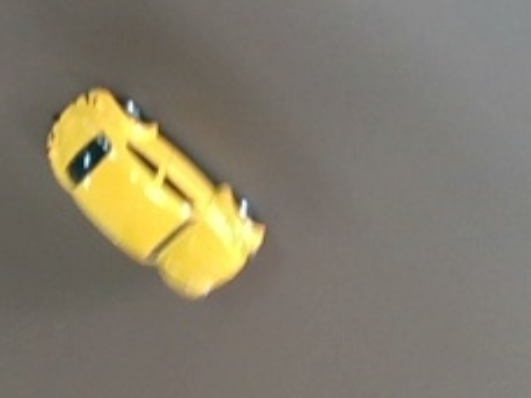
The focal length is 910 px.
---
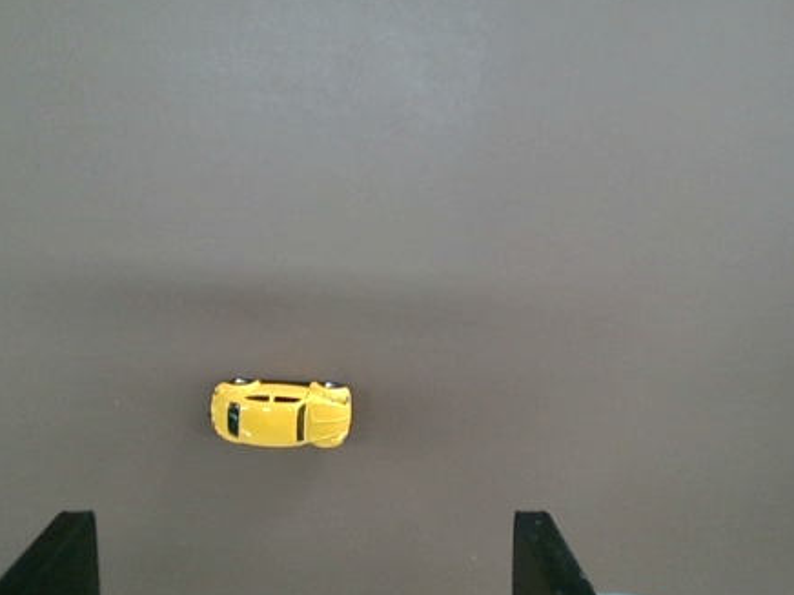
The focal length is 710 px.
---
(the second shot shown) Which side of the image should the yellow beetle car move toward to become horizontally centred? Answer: right
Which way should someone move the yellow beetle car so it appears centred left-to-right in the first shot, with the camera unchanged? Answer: right
